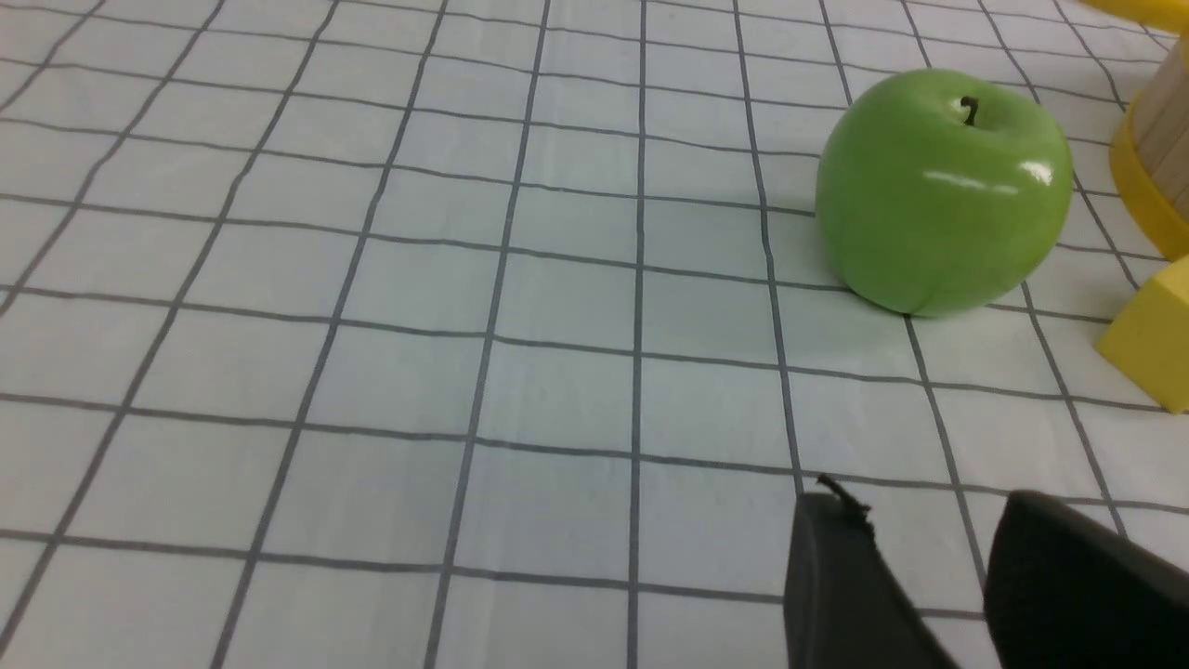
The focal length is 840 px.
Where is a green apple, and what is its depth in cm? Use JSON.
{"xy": [947, 163], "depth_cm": 25.0}
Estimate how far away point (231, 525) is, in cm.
21.8
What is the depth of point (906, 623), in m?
0.086
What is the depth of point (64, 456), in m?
0.225
